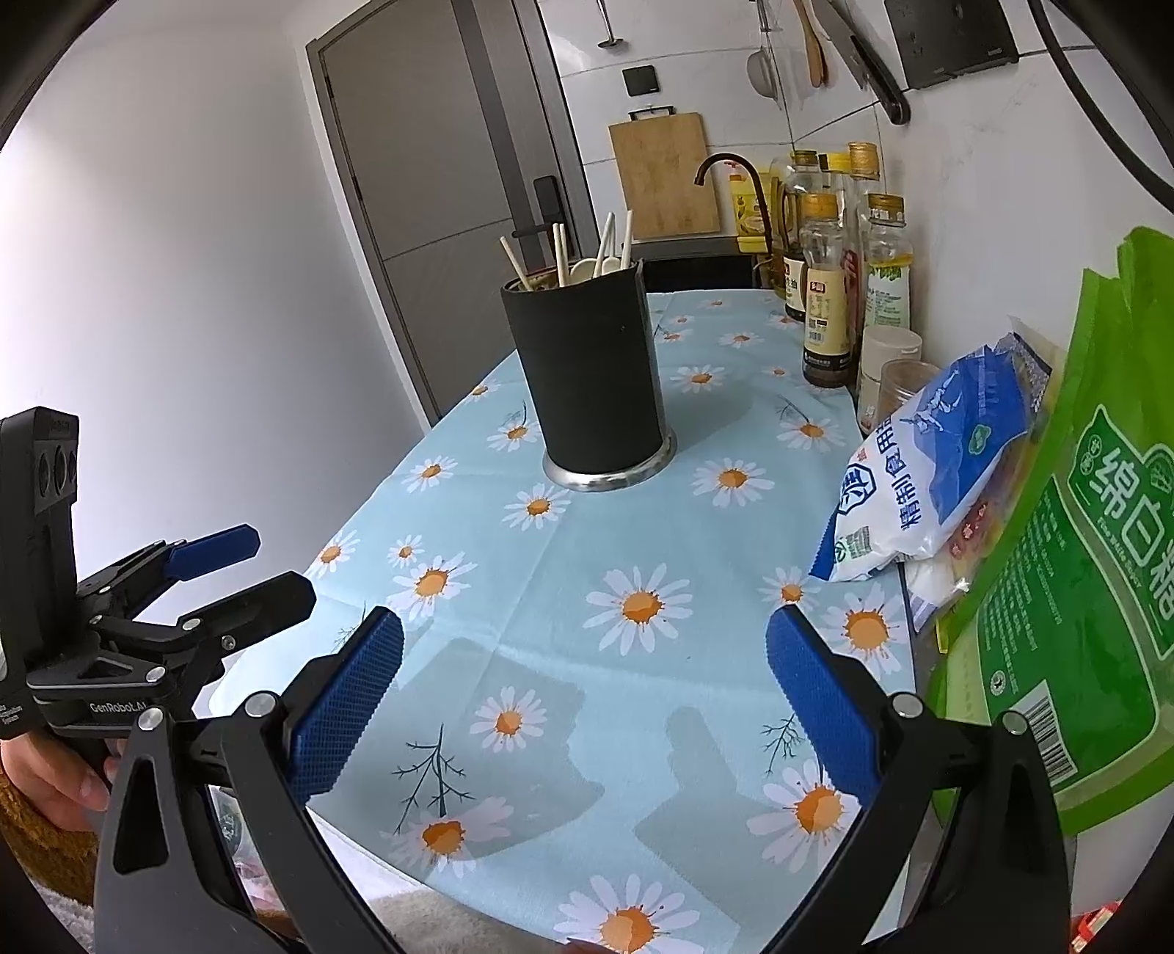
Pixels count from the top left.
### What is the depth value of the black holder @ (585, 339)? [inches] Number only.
11.6

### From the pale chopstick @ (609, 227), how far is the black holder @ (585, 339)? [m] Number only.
0.111

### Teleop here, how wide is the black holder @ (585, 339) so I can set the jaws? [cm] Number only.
9.9

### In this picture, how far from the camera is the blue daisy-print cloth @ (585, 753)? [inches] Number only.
7.7

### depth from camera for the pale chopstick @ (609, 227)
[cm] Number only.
31.6

